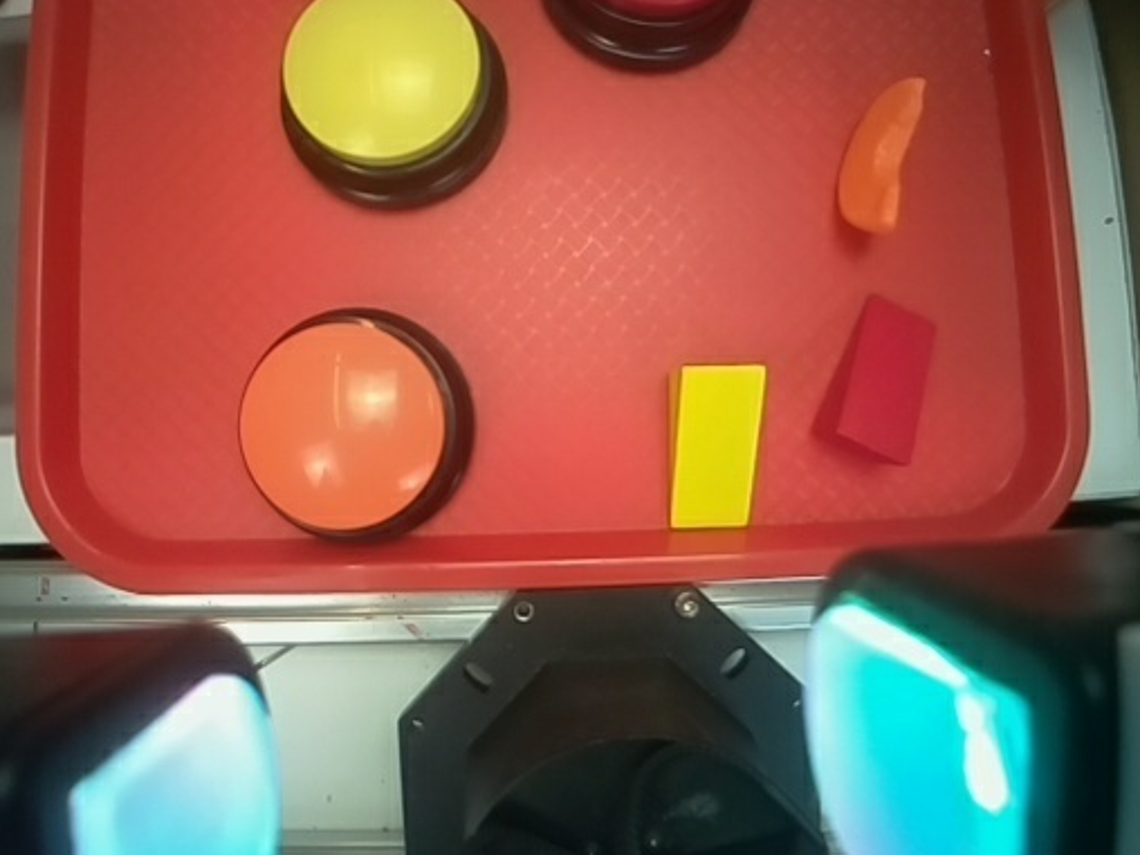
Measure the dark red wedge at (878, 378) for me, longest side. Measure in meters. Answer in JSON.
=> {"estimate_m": 0.059}
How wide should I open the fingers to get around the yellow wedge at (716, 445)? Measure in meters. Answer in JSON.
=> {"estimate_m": 0.033}
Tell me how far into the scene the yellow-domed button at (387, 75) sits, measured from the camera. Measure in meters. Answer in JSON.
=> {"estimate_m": 0.266}
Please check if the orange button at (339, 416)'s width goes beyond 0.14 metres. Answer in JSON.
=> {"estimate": false}
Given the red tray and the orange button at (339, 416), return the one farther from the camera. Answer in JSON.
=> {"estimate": "red tray"}
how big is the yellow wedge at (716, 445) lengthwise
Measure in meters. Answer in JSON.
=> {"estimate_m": 0.062}
